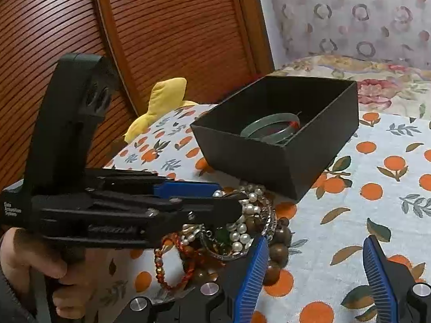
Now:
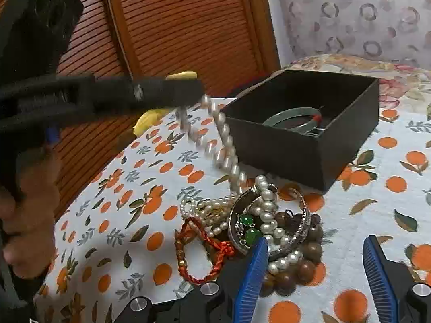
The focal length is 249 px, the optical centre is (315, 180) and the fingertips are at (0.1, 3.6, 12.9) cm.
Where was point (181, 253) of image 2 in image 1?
[159, 261]
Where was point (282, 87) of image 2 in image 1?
[263, 93]
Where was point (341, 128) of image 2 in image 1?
[313, 135]
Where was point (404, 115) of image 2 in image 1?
[385, 118]
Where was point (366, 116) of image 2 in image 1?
[342, 121]
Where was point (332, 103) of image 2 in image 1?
[310, 108]
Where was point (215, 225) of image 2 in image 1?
[190, 233]
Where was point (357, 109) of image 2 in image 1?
[331, 115]
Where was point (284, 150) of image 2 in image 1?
[255, 159]
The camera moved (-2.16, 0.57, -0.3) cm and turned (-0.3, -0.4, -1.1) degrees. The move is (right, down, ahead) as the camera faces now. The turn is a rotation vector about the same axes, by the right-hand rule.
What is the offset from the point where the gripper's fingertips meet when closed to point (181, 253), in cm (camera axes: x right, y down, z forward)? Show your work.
Same point in image 1: (159, 261)
Lens distortion: too large to triangulate
Depth ~ 17.7 cm
Right of the camera ~ -11.0 cm
Down from the camera ~ 6.0 cm
Offset = (right, down, depth) - fingertips = (-11.0, 6.0, 17.7) - (0.1, 3.6, 12.9) = (-11.1, 2.4, 4.8) cm
Between the fingers? no
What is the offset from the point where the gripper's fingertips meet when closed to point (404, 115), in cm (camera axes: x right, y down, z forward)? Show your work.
Same point in image 1: (385, 118)
Lens distortion: too large to triangulate
Depth ~ 28.8 cm
Right of the camera ~ 11.0 cm
Down from the camera ~ -8.1 cm
Offset = (right, down, depth) - fingertips = (11.0, -8.1, 28.8) - (0.1, 3.6, 12.9) = (10.9, -11.7, 15.9) cm
Between the fingers? no
